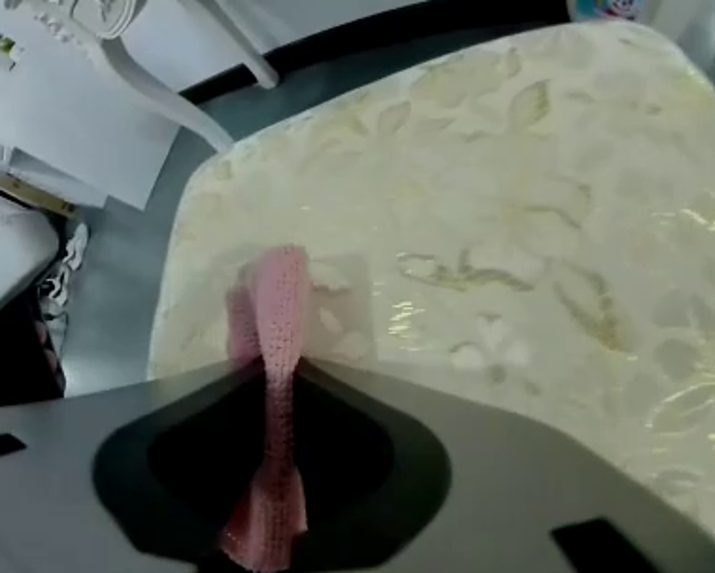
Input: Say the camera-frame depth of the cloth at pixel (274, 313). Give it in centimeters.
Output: ~10.8 cm
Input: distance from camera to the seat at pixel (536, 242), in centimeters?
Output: ~9.1 cm
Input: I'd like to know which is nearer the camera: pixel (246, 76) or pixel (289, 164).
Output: pixel (289, 164)
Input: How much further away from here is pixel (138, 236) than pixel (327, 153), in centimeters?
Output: ~83.5 cm
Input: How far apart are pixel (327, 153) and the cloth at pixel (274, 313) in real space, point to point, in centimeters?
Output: ~8.1 cm
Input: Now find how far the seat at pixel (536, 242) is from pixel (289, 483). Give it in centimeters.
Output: ~12.8 cm
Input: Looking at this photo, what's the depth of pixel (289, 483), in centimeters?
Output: ~10.9 cm
